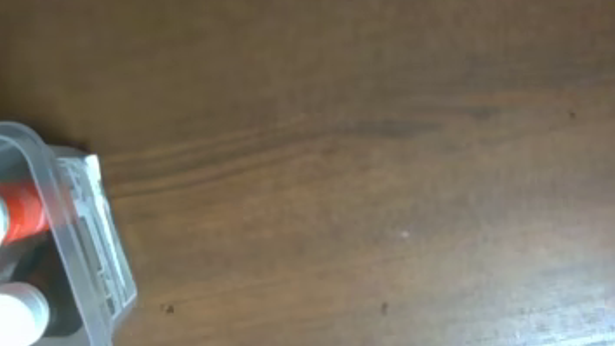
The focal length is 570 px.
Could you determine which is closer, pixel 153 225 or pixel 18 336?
pixel 18 336

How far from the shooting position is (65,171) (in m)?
0.27

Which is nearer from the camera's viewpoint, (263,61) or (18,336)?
(18,336)

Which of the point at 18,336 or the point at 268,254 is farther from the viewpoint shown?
the point at 268,254

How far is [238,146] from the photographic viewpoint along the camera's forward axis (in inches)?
13.73

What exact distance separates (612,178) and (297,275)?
0.19 m

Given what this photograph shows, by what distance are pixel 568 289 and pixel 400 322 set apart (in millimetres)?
102

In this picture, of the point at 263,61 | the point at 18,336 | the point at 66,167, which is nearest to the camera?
the point at 18,336

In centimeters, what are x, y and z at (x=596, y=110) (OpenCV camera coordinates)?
(16.7, -3.6, 35.2)

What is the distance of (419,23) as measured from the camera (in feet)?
1.14

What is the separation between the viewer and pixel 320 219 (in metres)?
0.35

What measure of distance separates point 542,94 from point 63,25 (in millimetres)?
294

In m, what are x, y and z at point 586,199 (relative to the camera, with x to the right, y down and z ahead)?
(0.163, 0.016, 0.354)

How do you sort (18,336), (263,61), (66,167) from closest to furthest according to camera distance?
1. (18,336)
2. (66,167)
3. (263,61)

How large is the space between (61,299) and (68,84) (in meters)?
0.14

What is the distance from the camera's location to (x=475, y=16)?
0.35m

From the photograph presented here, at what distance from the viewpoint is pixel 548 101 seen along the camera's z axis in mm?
351

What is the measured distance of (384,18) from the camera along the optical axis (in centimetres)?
34.8

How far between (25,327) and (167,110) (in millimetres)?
159

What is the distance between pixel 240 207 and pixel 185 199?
36 millimetres

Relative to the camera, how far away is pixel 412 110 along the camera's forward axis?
350mm

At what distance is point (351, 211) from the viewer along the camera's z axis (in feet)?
1.15

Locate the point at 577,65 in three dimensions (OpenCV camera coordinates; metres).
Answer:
(0.155, -0.062, 0.351)
